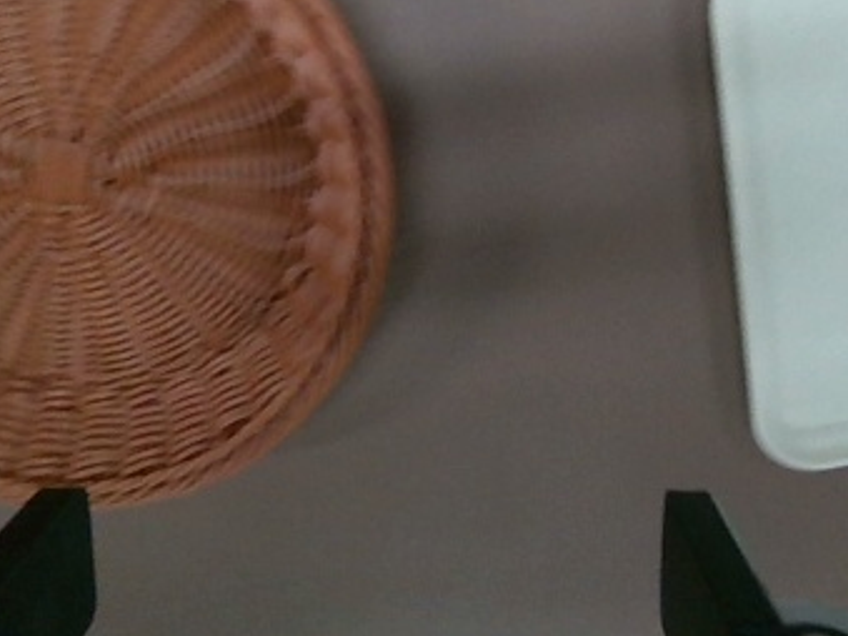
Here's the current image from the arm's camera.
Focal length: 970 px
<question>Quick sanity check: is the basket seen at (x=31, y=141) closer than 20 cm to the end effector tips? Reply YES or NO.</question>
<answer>NO</answer>
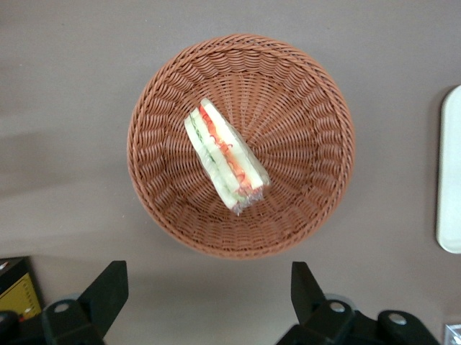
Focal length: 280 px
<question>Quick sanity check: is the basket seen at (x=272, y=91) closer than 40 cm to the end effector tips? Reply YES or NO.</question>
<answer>YES</answer>
